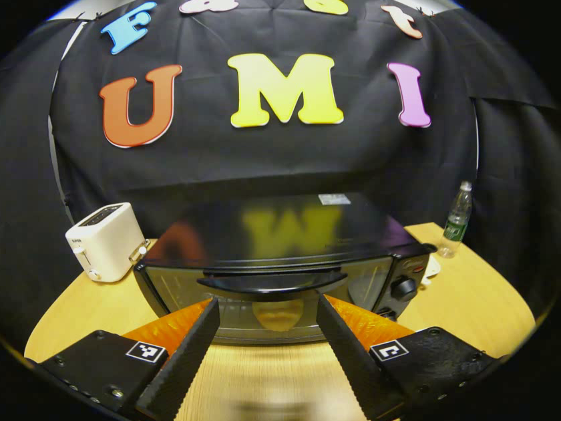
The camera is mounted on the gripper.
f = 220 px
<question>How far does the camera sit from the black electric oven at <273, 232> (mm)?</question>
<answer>240 mm.</answer>
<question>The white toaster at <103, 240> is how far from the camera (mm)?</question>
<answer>Close to 319 mm.</answer>
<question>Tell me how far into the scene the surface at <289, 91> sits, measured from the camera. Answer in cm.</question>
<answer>It's roughly 49.5 cm from the lens.</answer>
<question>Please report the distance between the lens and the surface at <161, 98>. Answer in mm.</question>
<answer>Approximately 452 mm.</answer>
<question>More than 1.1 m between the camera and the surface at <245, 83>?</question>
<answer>no</answer>
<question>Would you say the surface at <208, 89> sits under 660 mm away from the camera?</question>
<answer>yes</answer>
